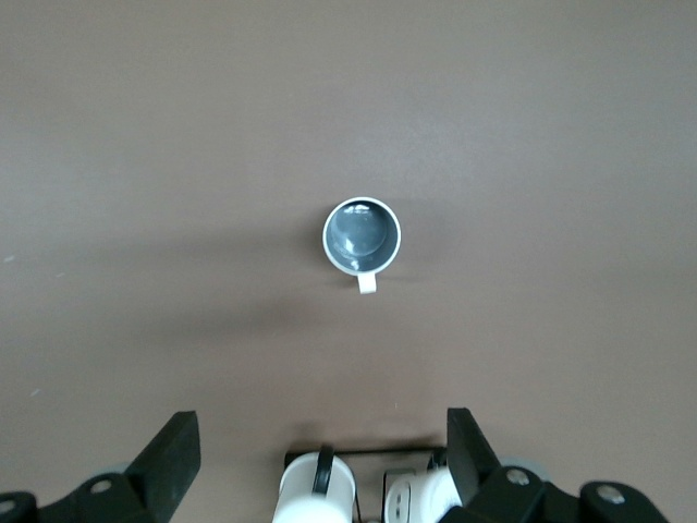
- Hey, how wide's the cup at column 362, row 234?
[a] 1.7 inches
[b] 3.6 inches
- [b] 3.6 inches
